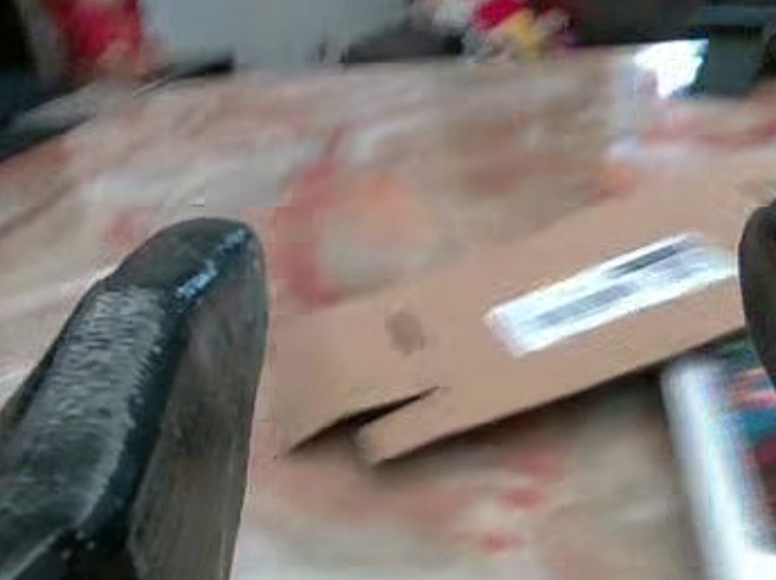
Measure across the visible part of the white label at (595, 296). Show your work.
Actual span ≈ 10.2 cm
Edges: (499, 333), (717, 250)
Span in the image = √((717 - 499)² + (333 - 250)²) = 233 px
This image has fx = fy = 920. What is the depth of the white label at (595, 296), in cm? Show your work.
Depth = focal length × actual span / span in the image = 920 × 10.2 / 233 = 40.3 cm
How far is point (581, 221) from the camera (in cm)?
45.6
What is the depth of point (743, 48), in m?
0.77
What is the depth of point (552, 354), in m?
0.35
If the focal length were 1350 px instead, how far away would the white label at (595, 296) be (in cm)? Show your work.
Depth = focal length × actual span / span in the image = 1350 × 10.2 / 233 = 59.1 cm
